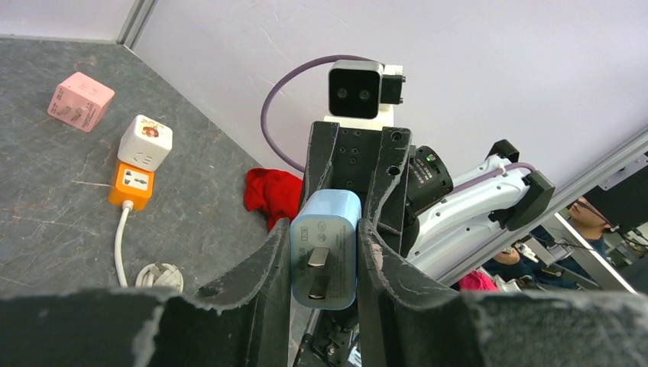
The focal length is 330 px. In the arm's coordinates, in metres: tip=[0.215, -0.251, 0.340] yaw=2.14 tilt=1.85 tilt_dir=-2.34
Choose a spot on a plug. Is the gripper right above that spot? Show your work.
Plug: at (147, 139)
Where the gripper would land: (324, 225)
Gap right in the image: about -0.149 m
Gap up in the image: about 0.327 m
Image right, in the arm's axes = (cos(yaw), sin(yaw)) = (cos(2.14), sin(2.14)) = (-0.539, 0.842)
Image up, in the arm's axes = (-sin(yaw), cos(yaw)) = (-0.842, -0.539)
Move = gap right * image right + gap up * image up = -0.149 * (-0.539, 0.842) + 0.327 * (-0.842, -0.539) = (-0.195, -0.302) m
Goal = tip + move = (0.215, -0.251) + (-0.195, -0.302) = (0.020, -0.553) m
Length of the move = sqrt((-0.195)^2 + (-0.302)^2) = 0.359 m
Lined up (within 0.02 m)? 0.359 >= 0.02, so no
